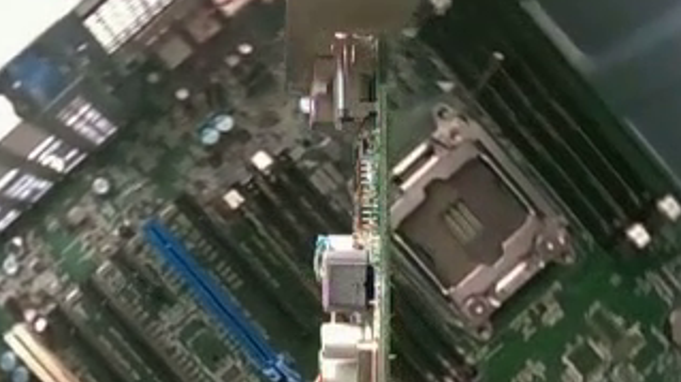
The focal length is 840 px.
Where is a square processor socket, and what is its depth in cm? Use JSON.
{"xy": [483, 229], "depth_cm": 41.3}
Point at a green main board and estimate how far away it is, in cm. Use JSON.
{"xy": [579, 368], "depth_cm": 41.8}
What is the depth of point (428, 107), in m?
0.412
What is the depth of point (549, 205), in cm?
41.5
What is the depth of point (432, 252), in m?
0.412
